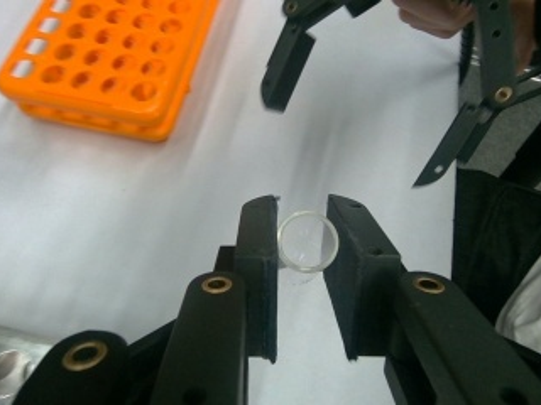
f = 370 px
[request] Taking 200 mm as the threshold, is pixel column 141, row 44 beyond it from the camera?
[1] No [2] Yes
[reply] 2
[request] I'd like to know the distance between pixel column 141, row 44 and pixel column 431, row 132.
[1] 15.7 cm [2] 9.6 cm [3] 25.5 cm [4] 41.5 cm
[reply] 3
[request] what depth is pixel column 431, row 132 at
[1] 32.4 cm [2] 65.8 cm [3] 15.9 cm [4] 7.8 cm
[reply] 1
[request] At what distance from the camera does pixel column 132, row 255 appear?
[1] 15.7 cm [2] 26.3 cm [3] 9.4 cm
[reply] 2
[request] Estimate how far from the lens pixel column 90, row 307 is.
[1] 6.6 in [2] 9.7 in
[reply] 2
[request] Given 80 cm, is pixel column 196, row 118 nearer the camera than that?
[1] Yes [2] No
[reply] 1
